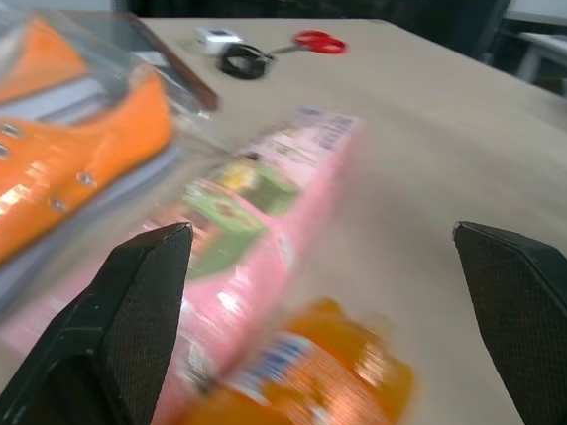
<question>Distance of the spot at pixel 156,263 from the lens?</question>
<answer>The z-distance from the camera to the spot at pixel 156,263 is 8 centimetres.</answer>
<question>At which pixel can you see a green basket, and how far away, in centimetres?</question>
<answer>This photo doesn't show any green basket.</answer>
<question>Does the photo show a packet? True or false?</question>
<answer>true</answer>
